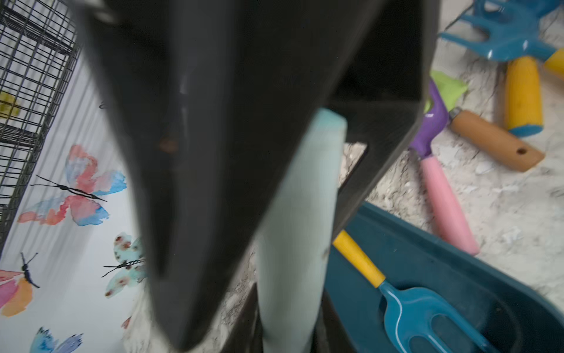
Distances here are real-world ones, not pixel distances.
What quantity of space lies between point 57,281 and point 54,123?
11.35 inches

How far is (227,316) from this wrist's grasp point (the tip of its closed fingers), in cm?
32.2

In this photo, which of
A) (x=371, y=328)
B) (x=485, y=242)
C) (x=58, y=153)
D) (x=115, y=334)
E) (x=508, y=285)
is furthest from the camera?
(x=115, y=334)

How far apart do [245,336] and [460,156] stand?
28.4 cm

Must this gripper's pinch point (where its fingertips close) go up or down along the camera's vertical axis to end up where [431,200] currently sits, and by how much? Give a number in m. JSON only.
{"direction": "up", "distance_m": 0.029}

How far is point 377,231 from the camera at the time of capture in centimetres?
25.6

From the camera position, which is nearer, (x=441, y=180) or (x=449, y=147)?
(x=441, y=180)

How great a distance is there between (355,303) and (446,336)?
3.58 inches

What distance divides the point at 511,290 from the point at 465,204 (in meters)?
0.081

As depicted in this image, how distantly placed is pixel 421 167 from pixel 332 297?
0.624 ft

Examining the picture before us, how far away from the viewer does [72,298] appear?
413mm

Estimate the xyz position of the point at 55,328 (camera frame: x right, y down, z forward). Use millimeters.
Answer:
(-469, 283, 403)

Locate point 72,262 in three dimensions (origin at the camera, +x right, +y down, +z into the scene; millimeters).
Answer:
(-430, 157, 400)

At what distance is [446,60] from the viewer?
259 millimetres

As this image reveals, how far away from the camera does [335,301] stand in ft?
0.858

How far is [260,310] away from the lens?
68 mm

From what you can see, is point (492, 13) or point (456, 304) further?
point (492, 13)

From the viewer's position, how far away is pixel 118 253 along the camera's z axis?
17.97 inches

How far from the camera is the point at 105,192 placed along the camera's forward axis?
411mm

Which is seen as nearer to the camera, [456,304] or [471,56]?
[456,304]

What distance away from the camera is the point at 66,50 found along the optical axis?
1.057ft

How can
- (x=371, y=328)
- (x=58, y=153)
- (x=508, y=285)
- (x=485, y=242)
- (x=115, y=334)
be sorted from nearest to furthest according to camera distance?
(x=508, y=285)
(x=485, y=242)
(x=371, y=328)
(x=58, y=153)
(x=115, y=334)

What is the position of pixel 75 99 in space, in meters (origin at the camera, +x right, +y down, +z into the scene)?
(-0.365, -0.132, 0.344)

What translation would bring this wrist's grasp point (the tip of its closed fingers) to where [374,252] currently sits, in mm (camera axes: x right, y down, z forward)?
(114, 35, 157)

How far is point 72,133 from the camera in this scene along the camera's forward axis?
0.354 m

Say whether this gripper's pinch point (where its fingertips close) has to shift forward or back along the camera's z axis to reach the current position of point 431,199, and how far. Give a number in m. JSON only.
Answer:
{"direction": "forward", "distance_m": 0.126}

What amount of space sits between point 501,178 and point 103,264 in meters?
0.697
